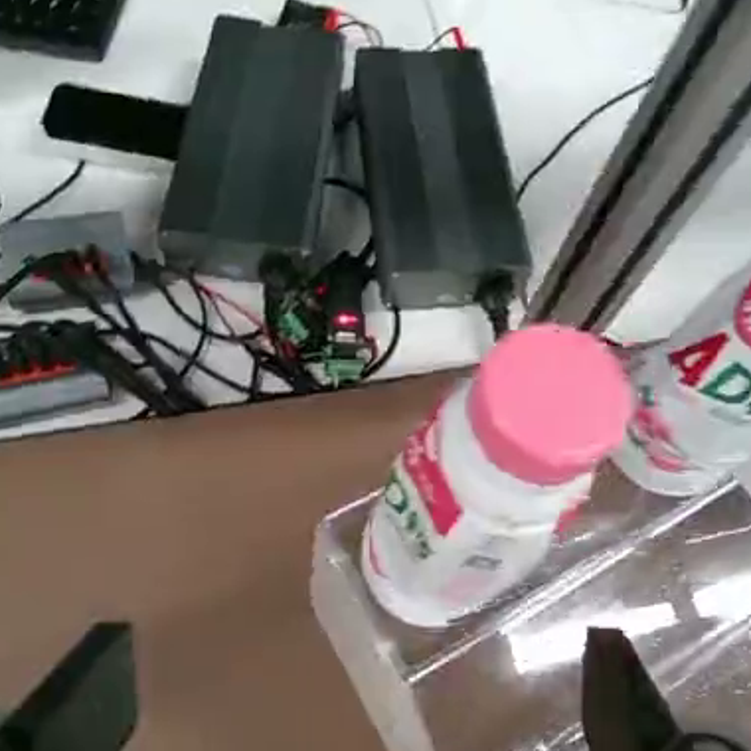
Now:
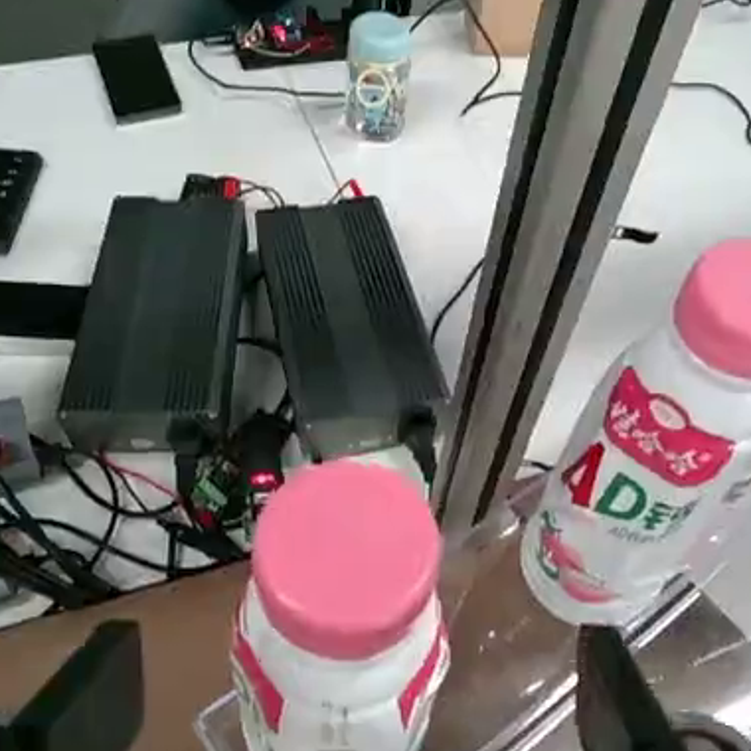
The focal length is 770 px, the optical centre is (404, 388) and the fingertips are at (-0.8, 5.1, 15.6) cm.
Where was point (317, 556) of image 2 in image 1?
[532, 399]
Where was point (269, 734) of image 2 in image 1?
[431, 537]
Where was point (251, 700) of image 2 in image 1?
[411, 509]
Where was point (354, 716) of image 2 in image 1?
[518, 531]
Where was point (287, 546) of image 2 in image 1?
[509, 388]
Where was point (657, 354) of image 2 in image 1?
out of view
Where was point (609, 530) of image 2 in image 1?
[709, 411]
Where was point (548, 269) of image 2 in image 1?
[684, 165]
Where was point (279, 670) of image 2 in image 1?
[465, 485]
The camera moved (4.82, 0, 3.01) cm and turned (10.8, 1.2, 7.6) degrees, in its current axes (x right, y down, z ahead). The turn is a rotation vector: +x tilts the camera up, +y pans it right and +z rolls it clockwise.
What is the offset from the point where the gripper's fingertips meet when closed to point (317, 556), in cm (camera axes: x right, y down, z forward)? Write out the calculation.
Same point in image 1: (532, 399)
Lens distortion: small
With the camera's turn undone = (532, 399) rotated by (-10.8, -1.2, -7.6) degrees = (528, 529)
Shift in x = 528 - 317 = 211 px
Pixels from centre = 528 - 404 = 124 px
Depth = (focal length × move right - pixels from centre × move ahead) / shift = (770 × 4.82 - 124 × 3.01) / 211 = (3711.4 - 373.24) / 211 = 3338.16 / 211 = 15.8 cm
Right of the camera = (x - centre x) × depth / focal length = (317 - 404) × 15.8 / 770 = -1.8 cm
Down from the camera = (y - centre y) × depth / focal length = (556 - 388) × 15.8 / 770 = 3.4 cm
From the fingertips = (right, down, depth) - fingertips = (-1.8, 3.4, 15.8) - (-0.8, 5.1, 15.6) = (-1.0, -1.7, 0.2) cm
Would the fingertips close on that exact spot? maybe
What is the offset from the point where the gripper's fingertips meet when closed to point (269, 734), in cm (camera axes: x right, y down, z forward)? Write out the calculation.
Same point in image 1: (431, 537)
Lens distortion: small
With the camera's turn undone = (431, 537) rotated by (-10.8, -1.2, -7.6) degrees = (446, 690)
Shift in x = 446 - 269 = 177 px
Pixels from centre = 446 - 404 = 42 px
Depth = (focal length × move right - pixels from centre × move ahead) / shift = (770 × 4.82 - 42 × 3.01) / 177 = (3711.4 - 126.42) / 177 = 3584.98 / 177 = 20.3 cm
Right of the camera = (x - centre x) × depth / focal length = (269 - 404) × 20.3 / 770 = -3.6 cm
Down from the camera = (y - centre y) × depth / focal length = (734 - 388) × 20.3 / 770 = 9.1 cm
From the fingertips = (right, down, depth) - fingertips = (-3.6, 9.1, 20.3) - (-0.8, 5.1, 15.6) = (-2.8, 4.0, 4.7) cm
Would the fingertips close on that exact spot? no
